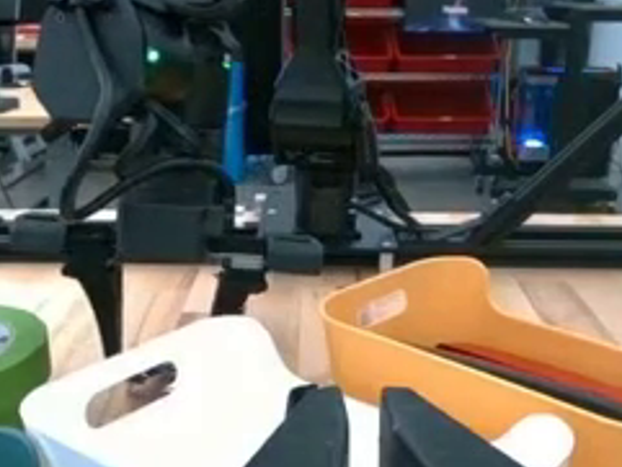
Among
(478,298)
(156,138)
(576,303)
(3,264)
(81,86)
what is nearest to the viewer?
(81,86)

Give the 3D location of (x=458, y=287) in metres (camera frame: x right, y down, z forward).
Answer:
(0.092, 0.035, 0.526)

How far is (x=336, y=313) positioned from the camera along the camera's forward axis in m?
0.46

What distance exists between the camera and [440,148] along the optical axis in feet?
12.66

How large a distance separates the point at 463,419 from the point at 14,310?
0.28m

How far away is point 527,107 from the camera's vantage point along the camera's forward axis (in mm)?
3842

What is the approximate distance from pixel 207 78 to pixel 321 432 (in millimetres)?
392

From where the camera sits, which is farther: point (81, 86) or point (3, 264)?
point (3, 264)

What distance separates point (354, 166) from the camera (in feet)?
2.45

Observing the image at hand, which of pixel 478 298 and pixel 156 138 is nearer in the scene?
pixel 156 138

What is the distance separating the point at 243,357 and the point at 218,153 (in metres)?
0.12

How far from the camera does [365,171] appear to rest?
0.75 meters

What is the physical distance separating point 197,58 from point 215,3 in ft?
0.10

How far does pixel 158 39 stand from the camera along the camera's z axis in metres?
0.42

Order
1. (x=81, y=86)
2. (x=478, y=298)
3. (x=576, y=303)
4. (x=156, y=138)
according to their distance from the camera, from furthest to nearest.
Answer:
(x=576, y=303) → (x=478, y=298) → (x=156, y=138) → (x=81, y=86)

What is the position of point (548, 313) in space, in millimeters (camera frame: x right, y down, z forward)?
(186, 63, 658)

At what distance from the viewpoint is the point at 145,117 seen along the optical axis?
434 millimetres

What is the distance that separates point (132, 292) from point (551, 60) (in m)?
3.44

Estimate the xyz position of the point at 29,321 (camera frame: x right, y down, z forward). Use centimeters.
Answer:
(-17.0, 5.3, 49.8)

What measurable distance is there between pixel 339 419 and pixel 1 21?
351.9 centimetres

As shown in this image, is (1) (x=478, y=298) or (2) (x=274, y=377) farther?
(1) (x=478, y=298)

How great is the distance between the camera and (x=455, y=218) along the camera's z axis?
2.858 feet

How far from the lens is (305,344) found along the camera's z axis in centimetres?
59.7
